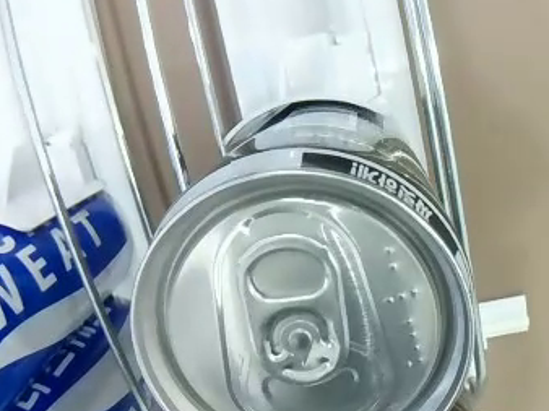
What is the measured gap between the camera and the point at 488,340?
0.784 feet

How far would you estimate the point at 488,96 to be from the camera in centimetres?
21.4

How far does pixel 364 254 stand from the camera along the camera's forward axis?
84 mm

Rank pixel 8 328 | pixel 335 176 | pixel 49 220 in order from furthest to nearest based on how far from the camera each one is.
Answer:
1. pixel 49 220
2. pixel 8 328
3. pixel 335 176

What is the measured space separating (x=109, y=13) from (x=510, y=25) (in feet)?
0.510

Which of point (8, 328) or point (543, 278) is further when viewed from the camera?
point (543, 278)

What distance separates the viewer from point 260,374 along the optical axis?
0.292 ft

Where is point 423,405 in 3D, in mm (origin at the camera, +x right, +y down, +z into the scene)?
(23, 32, 87)

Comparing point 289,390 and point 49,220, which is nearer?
point 289,390

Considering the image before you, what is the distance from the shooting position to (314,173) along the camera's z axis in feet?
0.274

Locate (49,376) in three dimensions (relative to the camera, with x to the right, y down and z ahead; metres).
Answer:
(-0.077, 0.054, 0.183)

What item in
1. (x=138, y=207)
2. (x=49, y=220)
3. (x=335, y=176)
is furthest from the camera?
(x=138, y=207)

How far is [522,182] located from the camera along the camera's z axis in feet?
0.722

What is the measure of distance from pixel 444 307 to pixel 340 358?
18mm

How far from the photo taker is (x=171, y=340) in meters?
0.091

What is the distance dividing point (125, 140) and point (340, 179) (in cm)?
17.0

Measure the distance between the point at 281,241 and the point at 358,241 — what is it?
1.1cm

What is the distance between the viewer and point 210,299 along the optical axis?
0.089 metres

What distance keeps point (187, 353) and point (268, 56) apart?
14.8cm

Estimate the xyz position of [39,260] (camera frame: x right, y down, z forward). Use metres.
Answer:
(-0.074, 0.015, 0.175)

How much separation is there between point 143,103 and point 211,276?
158 millimetres

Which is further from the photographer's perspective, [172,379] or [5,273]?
[5,273]

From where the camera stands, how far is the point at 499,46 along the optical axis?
20.8cm
